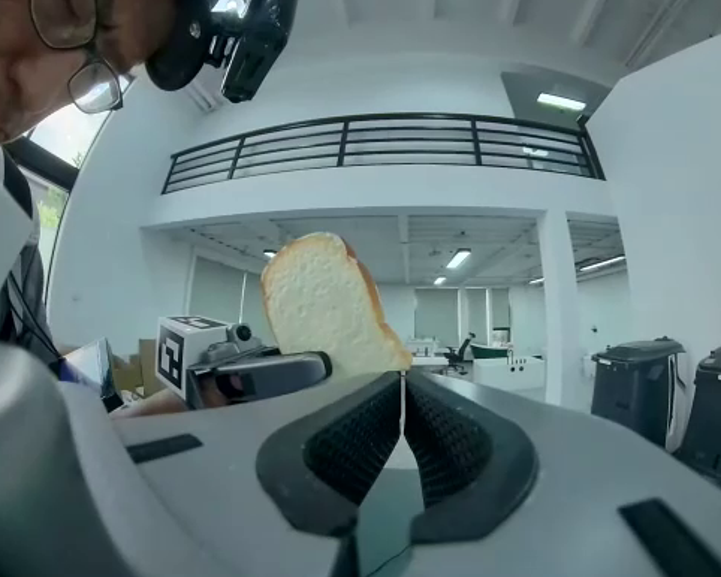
- Find the depth of the bread at (326, 307).
- approx. 0.19 m
- Am I right that the surface at (404, 190) is closer to the camera than the surface at (486, 292), or not?
- yes
- How far is the surface at (379, 347) from me, looking through this camera?
- approx. 0.18 m
- What's the spatial distance between the bread at (326, 307) and the surface at (486, 292)?
- approx. 7.80 m
- How far off is the surface at (554, 247) from whoever took this picture?
- approx. 1.54 m
